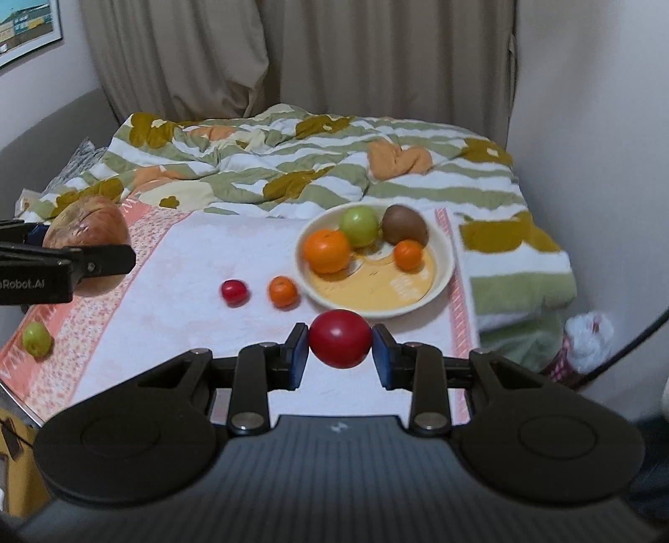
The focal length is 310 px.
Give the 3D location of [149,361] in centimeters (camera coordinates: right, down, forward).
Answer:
(-22.7, 12.5, 31.0)

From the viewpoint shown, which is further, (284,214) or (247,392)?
(284,214)

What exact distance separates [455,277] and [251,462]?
1.211 ft

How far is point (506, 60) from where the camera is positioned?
980 millimetres

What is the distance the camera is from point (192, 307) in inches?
14.50

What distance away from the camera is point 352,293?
0.370 metres

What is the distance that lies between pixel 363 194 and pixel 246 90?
884 mm

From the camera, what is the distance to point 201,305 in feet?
1.215

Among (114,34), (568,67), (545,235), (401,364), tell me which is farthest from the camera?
(114,34)

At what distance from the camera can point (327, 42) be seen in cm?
117.3

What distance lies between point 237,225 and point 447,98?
1.273m

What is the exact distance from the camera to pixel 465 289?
1.178 feet

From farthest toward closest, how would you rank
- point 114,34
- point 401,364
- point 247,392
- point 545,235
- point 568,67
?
point 114,34, point 568,67, point 545,235, point 401,364, point 247,392

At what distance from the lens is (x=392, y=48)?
1.135 metres

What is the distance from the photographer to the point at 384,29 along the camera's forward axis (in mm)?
1074

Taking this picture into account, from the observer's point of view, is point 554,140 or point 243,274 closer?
point 243,274

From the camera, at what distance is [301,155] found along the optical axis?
102.0cm

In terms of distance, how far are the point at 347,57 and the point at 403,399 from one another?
1.410m

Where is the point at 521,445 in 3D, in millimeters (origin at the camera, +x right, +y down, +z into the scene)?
(35, 36, 43)

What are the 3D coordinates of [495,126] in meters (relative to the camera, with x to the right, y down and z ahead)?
(0.734, -0.610, 1.233)

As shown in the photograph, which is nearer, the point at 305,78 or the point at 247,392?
the point at 247,392

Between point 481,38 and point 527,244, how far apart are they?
1.090 meters

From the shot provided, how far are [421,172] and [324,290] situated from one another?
0.686 m
